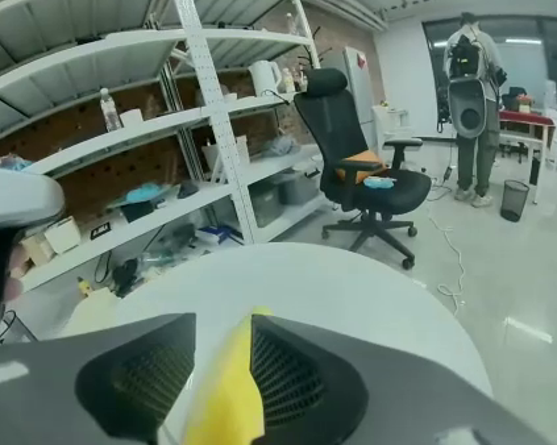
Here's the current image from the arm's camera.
[request] dist the office chair at column 366, row 181 to the spot at column 103, row 116?
[reply] The spot at column 103, row 116 lies at a distance from the office chair at column 366, row 181 of about 169.3 centimeters.
[request] Depth estimate for the spot at column 253, row 41, please.
[reply] Measured from the camera, the spot at column 253, row 41 is 101.6 centimeters away.
[request] how far away is the spot at column 228, row 74 from the spot at column 253, row 41
[reply] The vector from the spot at column 253, row 41 to the spot at column 228, row 74 has a length of 53.1 centimeters.
[request] Between the spot at column 279, row 141 and the office chair at column 366, row 181, which is further from where the shot was taken?
[reply] As for the office chair at column 366, row 181 and the spot at column 279, row 141, the farther away is the spot at column 279, row 141.
[request] In three-dimensional space, how far apart are the spot at column 221, row 99 and the spot at column 279, row 141?
[reply] As the crow flies, the spot at column 221, row 99 to the spot at column 279, row 141 is 57.6 centimeters.
[request] I'd like the distance from the camera to the spot at column 103, row 116.
[reply] Along the camera's viewing axis, the spot at column 103, row 116 is 87.6 centimeters out.
